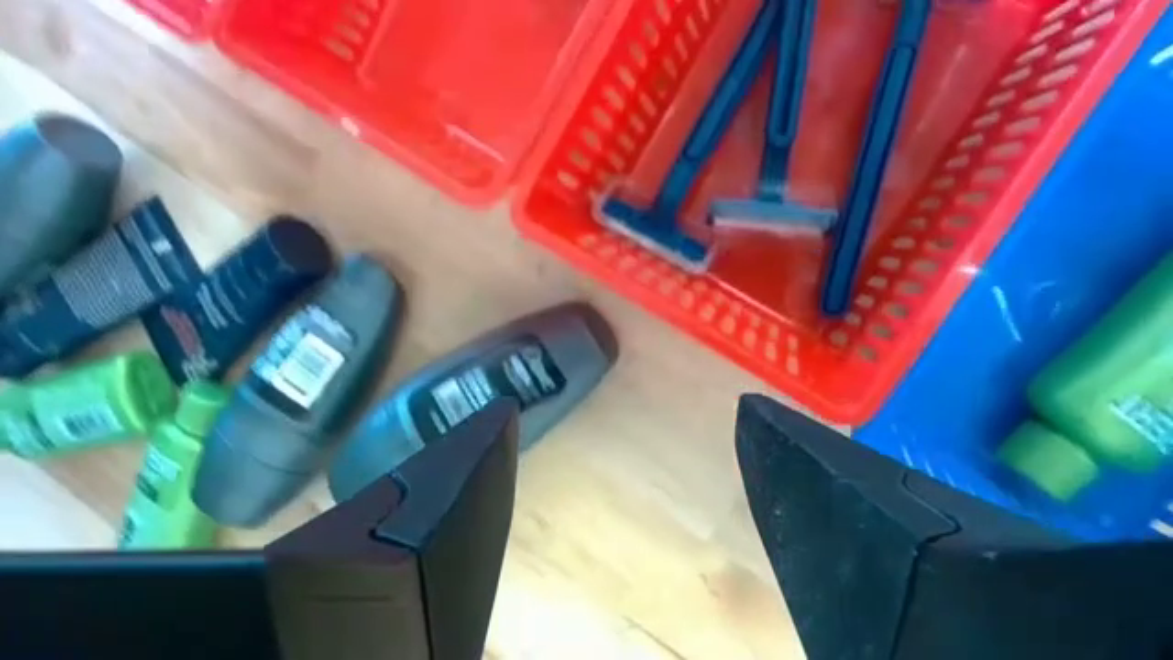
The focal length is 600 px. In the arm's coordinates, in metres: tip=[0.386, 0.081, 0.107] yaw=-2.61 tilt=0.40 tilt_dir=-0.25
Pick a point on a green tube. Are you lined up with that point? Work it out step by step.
Green tube: at (1100, 389)
Going straight down, the gripper lands at: (704, 357)
Gap right in the picture ≈ 0.113 m
Gap up in the picture ≈ -0.003 m
Picture right, in the arm's axes = (cos(yaw), sin(yaw)) = (cos(-2.61), sin(-2.61)) = (-0.862, -0.507)
Picture up, in the arm's axes = (-sin(yaw), cos(yaw)) = (0.507, -0.862)
Move = gap right × picture right + gap up × picture up = 0.113 × (-0.862, -0.507) + (-0.003) × (0.507, -0.862) = (-0.099, -0.055) m
Target = tip + move = (0.386, 0.081) + (-0.099, -0.055) = (0.287, 0.026) m
Distance to move = √((-0.099)² + (-0.055)²) = 0.113 m
Lined up (within 0.02 m)? 0.113 ≥ 0.02, so no
